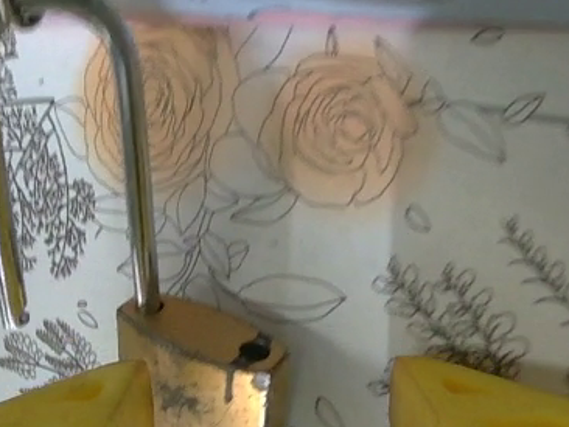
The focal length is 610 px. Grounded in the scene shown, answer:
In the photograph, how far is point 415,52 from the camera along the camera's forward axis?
0.096 meters

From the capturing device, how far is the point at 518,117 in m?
0.089

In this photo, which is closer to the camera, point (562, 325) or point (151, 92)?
point (562, 325)

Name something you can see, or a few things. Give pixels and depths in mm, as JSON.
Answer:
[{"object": "brass padlock", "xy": [205, 390], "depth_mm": 96}]

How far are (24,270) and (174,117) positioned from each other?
0.055 m

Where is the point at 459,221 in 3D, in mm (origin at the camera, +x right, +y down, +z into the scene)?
(27, 1, 94)

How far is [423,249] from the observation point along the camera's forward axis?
3.82 inches

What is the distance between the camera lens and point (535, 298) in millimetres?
90

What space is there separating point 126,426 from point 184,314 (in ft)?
0.090

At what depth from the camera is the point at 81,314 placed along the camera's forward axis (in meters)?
0.133

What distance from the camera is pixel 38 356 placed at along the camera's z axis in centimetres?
14.0

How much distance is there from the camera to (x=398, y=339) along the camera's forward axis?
100 mm

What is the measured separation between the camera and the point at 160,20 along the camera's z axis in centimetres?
11.9

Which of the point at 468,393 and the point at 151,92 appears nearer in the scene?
the point at 468,393

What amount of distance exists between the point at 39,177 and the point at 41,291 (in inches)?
1.02

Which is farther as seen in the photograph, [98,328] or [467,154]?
[98,328]

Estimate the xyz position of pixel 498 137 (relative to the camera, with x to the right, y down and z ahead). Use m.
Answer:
(0.032, -0.011, 0.091)
